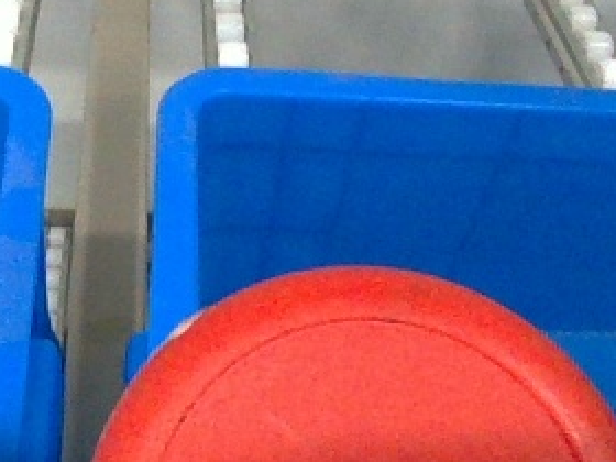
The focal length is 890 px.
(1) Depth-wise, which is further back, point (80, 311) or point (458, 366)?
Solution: point (80, 311)
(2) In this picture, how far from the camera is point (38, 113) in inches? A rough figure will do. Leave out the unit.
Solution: 12
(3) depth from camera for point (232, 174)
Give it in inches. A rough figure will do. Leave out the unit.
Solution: 14
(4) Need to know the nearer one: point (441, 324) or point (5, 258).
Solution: point (441, 324)
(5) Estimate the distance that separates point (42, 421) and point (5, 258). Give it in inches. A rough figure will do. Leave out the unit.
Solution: 2
